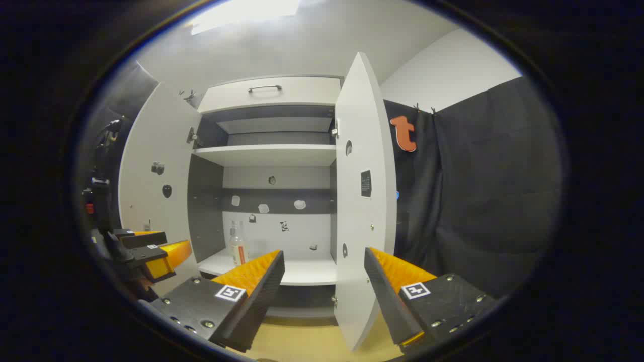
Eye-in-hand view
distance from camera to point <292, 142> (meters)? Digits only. 0.699
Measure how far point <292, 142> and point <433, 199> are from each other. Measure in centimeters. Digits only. 95.9
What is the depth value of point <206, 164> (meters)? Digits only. 0.490
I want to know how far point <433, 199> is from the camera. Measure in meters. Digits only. 0.891
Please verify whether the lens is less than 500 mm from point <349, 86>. yes
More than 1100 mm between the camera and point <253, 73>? yes
